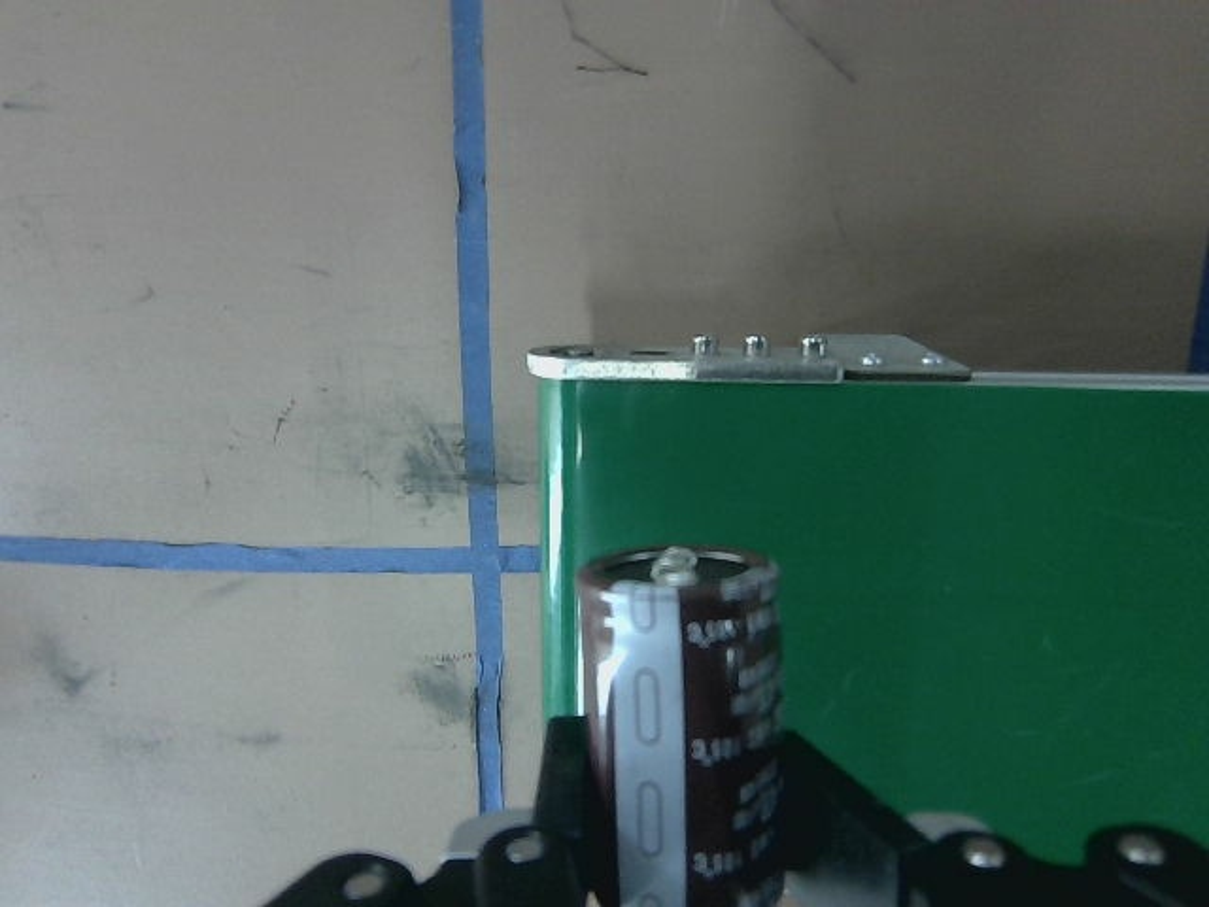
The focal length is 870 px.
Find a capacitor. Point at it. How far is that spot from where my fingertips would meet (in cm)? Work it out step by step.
Where the fingertips would meet: at (677, 770), depth ≈ 16.0 cm
Capacitor: at (677, 622), depth ≈ 11.9 cm
Ahead = object depth − fingertip depth = 11.9 − 16.0 = -4.1 cm
Right of the fingertips ≈ -0.3 cm
Down from the fingertips ≈ -3.5 cm
Total distance = √(ahead² + right² + down²) = √((-4.1)² + (-0.3)² + (-3.5)²) = 5.4 cm
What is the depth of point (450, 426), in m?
0.307
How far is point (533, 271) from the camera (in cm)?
29.3
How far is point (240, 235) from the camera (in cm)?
29.4
